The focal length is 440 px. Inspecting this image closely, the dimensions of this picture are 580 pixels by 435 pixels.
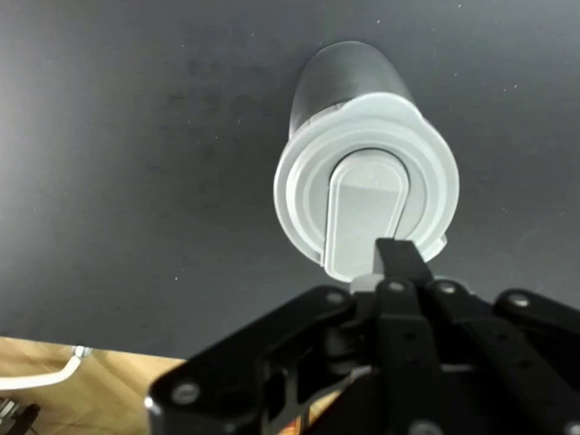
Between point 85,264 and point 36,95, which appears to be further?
point 85,264

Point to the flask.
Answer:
[345, 72]

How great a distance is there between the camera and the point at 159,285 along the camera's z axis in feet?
1.790

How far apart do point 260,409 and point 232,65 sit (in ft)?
1.248

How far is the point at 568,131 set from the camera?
16.60 inches

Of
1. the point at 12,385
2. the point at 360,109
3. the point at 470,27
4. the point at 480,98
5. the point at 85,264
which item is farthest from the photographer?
the point at 12,385

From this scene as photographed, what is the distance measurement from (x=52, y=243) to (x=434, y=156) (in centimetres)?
47.2

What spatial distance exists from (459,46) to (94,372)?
5.662ft

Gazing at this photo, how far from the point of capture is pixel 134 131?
45.8 cm

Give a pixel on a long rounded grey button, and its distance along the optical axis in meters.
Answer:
[366,205], 0.214 meters

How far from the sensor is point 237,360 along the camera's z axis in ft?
0.313

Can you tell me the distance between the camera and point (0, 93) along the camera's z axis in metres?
0.450

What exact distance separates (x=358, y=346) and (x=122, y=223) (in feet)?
1.436

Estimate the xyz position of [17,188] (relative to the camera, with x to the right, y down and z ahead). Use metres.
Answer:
(-0.293, -0.032, 0.498)

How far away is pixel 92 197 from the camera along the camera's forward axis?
49.6cm

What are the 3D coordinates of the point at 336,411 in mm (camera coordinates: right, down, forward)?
(9, 37, 84)

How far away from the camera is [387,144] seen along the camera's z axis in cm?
20.4

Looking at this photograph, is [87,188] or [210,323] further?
[210,323]

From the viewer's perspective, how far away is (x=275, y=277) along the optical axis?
52.8 cm
